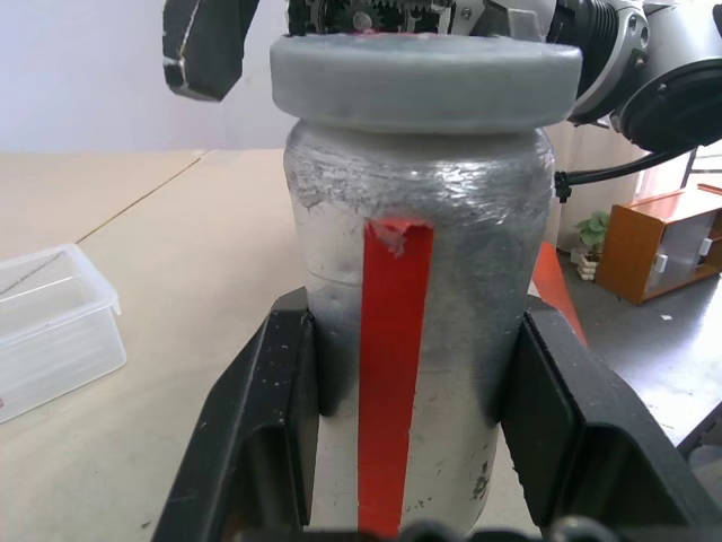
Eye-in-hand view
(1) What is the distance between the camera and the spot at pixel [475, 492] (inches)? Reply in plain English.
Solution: Relative to the camera, the spot at pixel [475, 492] sits at a depth of 3.6 in.
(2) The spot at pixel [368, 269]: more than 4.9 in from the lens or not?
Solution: No
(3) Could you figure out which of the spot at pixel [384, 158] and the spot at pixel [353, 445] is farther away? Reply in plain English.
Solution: Between the spot at pixel [384, 158] and the spot at pixel [353, 445], the greater distance from the camera belongs to the spot at pixel [353, 445].
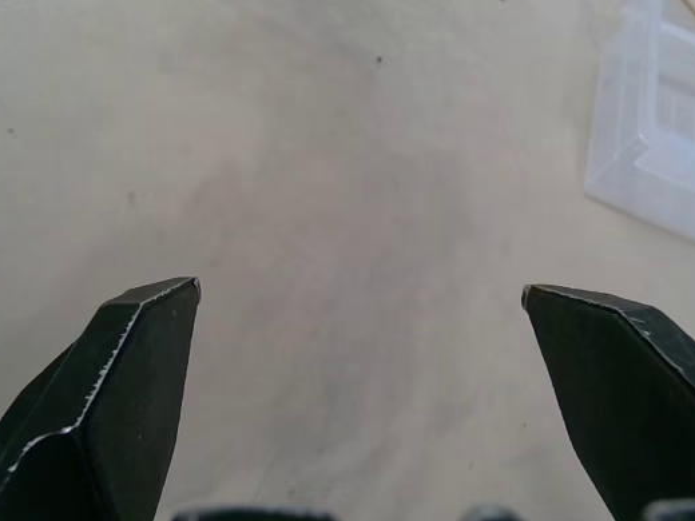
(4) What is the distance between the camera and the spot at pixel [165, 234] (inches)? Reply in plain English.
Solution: Relative to the camera, the spot at pixel [165, 234] sits at a depth of 6.8 in.
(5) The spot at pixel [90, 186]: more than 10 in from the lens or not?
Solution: No
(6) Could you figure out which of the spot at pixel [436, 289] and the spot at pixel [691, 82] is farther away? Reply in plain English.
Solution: Between the spot at pixel [436, 289] and the spot at pixel [691, 82], the greater distance from the camera belongs to the spot at pixel [691, 82].
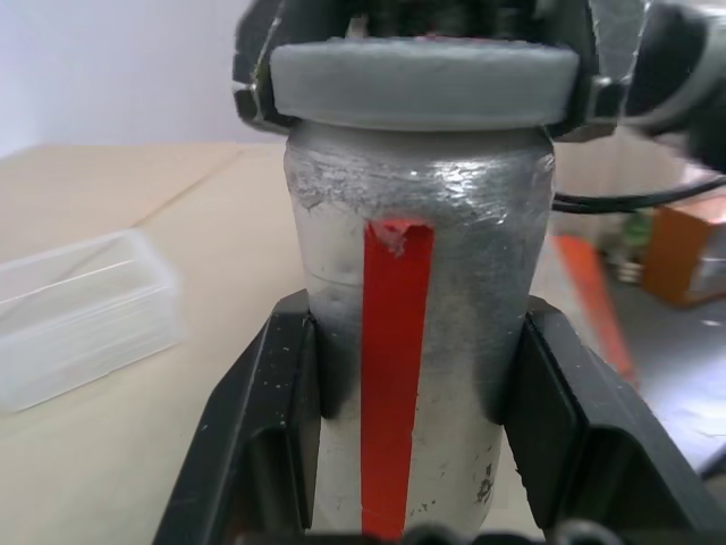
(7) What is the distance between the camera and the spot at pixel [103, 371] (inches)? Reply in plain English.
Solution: Relative to the camera, the spot at pixel [103, 371] sits at a depth of 8.5 in.
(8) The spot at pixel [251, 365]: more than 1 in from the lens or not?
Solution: Yes
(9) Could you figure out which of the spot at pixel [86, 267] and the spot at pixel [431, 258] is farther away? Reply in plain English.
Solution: Between the spot at pixel [86, 267] and the spot at pixel [431, 258], the greater distance from the camera belongs to the spot at pixel [86, 267].
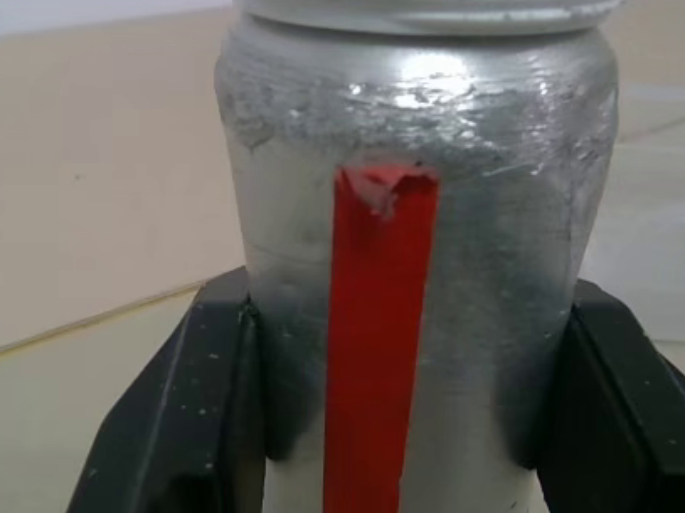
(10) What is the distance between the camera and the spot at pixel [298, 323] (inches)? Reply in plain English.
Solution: Relative to the camera, the spot at pixel [298, 323] sits at a depth of 2.8 in.
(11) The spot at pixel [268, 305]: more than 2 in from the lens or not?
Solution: Yes
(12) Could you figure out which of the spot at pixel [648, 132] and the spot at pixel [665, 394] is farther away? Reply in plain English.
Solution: Between the spot at pixel [648, 132] and the spot at pixel [665, 394], the greater distance from the camera belongs to the spot at pixel [648, 132].
